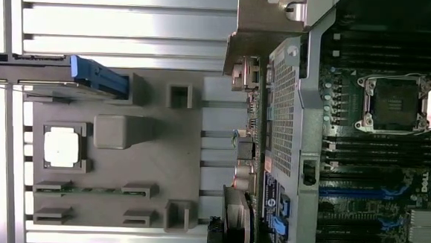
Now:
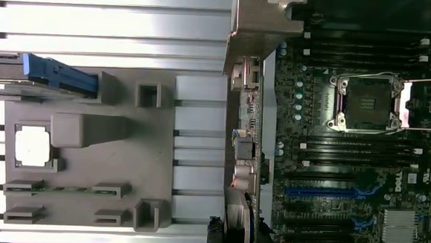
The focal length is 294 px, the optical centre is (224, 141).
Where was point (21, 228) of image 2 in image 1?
[48, 229]
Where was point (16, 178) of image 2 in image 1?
[44, 179]
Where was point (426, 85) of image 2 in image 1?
out of view
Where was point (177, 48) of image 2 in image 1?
[205, 49]
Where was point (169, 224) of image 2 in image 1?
[196, 225]
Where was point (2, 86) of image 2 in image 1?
[31, 88]
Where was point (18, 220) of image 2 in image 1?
[48, 221]
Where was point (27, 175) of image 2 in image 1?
[55, 176]
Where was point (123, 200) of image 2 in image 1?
[152, 201]
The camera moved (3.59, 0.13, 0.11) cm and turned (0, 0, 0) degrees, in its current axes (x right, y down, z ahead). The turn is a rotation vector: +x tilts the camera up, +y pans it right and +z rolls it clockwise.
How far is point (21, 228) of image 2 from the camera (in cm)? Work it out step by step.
In image 1: (48, 229)
Lens distortion: small
Without the rotation = (48, 229) rotated by (0, 0, 0) degrees = (48, 229)
Parallax in x = 48 - 21 = 27 px
Pixels from centre = 48 - 224 = -176 px
Depth = (focal length * move right - pixels from centre * move ahead) / parallax = (294 * 3.59 - (-176) * 0.11) / 27 = (1055.46 - (-19.36)) / 27 = 1074.82 / 27 = 39.8 cm
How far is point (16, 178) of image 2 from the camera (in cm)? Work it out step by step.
In image 1: (44, 179)
Lens distortion: small
Without the rotation = (44, 179) rotated by (0, 0, 0) degrees = (44, 179)
Parallax in x = 44 - 16 = 28 px
Pixels from centre = 44 - 224 = -180 px
Depth = (focal length * move right - pixels from centre * move ahead) / parallax = (294 * 3.59 - (-180) * 0.11) / 28 = (1055.46 - (-19.8)) / 28 = 1075.26 / 28 = 38.4 cm
